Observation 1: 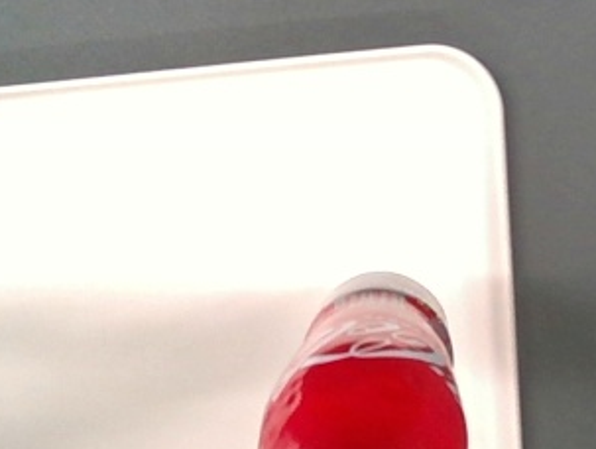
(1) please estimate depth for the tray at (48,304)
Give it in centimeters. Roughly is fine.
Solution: 44 cm.
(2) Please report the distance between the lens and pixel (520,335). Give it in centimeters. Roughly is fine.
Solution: 41 cm.
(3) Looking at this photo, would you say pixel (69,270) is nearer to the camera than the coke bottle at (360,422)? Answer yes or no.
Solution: No.
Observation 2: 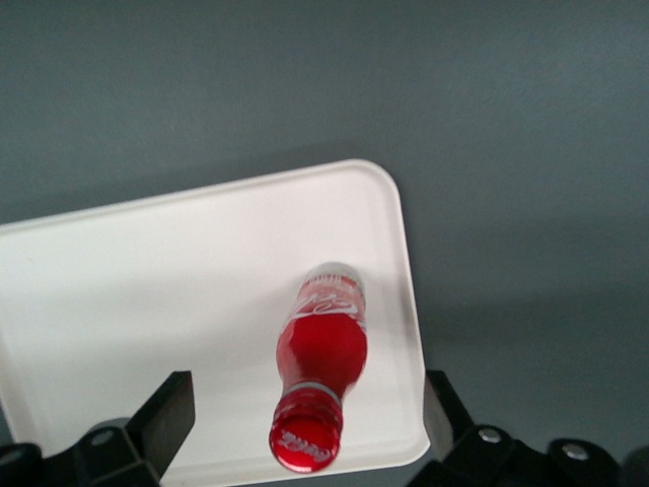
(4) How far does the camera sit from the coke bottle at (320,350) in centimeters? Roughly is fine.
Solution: 19 cm.
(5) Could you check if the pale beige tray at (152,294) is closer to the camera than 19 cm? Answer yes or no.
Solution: No.
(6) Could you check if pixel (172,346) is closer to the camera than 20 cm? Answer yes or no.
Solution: No.
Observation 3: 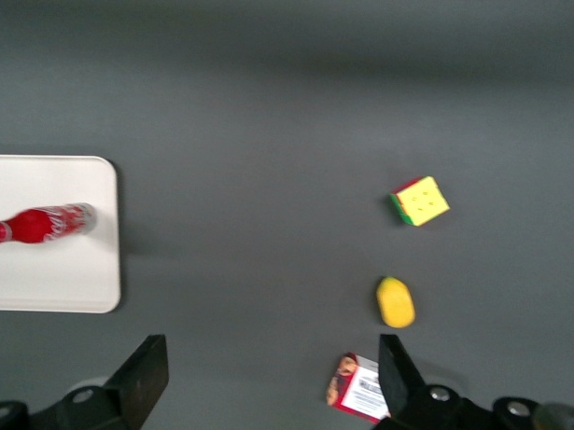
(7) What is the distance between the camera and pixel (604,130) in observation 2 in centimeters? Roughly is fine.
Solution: 29 cm.
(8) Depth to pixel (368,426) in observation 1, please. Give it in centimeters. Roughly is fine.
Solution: 15 cm.
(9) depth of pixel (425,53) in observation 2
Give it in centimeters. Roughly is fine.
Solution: 28 cm.
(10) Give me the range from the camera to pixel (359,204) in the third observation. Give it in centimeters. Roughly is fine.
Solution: 59 cm.
